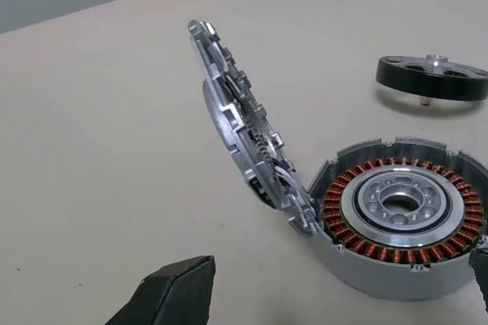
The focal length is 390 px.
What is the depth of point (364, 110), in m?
0.25
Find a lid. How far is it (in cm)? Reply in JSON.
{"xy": [263, 177], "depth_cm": 10.8}
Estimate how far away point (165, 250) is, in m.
0.18
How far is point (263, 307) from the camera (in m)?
0.16
